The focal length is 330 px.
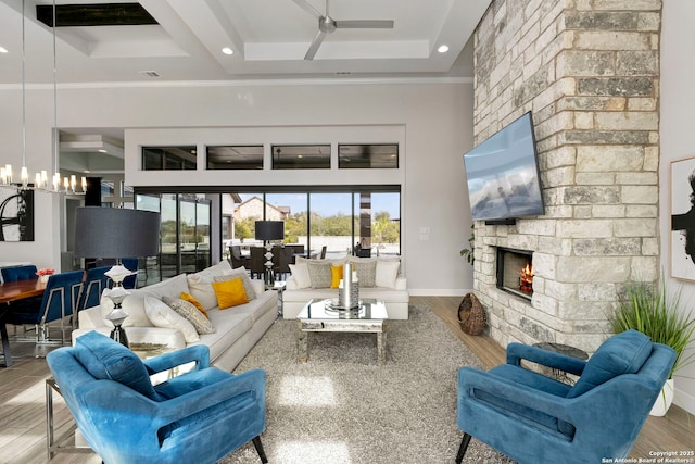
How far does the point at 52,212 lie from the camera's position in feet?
21.2

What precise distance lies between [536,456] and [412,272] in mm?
4937

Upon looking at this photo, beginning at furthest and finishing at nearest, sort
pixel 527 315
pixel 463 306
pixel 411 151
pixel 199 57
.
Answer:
pixel 411 151 → pixel 199 57 → pixel 463 306 → pixel 527 315

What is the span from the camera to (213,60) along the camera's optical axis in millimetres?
5496

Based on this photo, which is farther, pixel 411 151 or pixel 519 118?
pixel 411 151

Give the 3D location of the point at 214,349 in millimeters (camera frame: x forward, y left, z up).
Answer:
(2678, 1087, -959)

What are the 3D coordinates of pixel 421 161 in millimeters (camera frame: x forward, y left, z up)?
(6410, -1455, 1381)

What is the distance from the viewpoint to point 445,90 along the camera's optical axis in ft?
20.7

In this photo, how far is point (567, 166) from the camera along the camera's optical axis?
2648mm

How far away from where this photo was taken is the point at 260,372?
181 centimetres

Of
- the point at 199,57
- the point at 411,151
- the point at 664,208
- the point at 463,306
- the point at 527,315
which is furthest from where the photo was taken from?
the point at 411,151

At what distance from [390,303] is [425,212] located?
7.86ft

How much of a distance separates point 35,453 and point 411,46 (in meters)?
6.12

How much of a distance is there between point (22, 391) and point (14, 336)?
193cm

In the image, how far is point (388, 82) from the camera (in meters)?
6.29

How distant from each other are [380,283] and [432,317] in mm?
921

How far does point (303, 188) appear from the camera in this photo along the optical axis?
6676 mm

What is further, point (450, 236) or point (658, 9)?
point (450, 236)

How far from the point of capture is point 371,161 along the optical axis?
657 cm

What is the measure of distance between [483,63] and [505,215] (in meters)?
2.17

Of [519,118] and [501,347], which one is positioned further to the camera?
[501,347]

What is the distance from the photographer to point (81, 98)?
6430 mm

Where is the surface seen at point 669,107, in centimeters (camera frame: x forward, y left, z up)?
(254, -250, 97)
